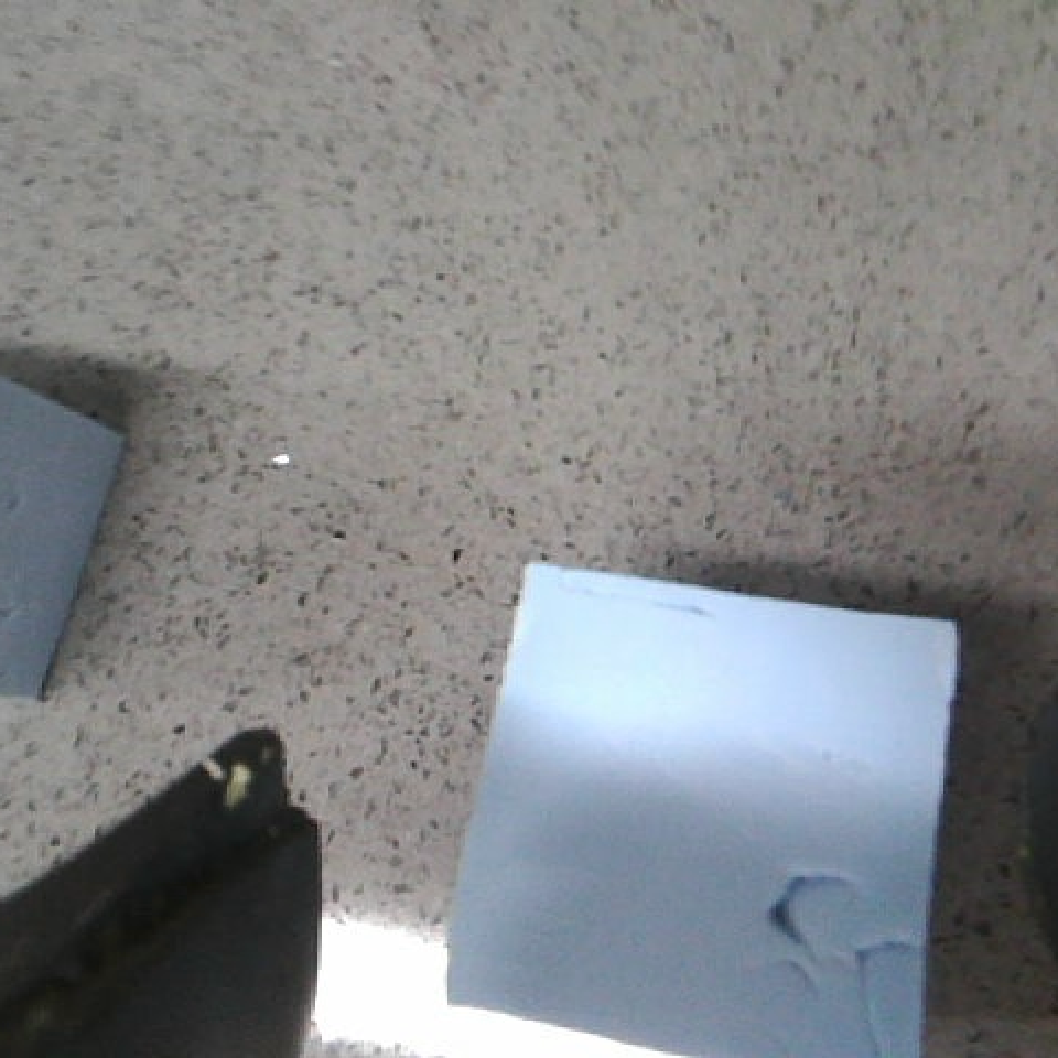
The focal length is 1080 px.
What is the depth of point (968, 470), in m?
0.21
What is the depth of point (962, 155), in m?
0.23
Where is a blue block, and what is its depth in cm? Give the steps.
Position in the image: (697, 865)
Endpoints: (479, 791), (933, 854)
Span in the image = sqrt((933 - 479)**2 + (854 - 791)**2) = 458 px
Real span ~ 6.0 cm
Depth = focal length * real span / span in the image = 1080 * 6.0 / 458 = 14.1 cm
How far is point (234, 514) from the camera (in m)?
0.23
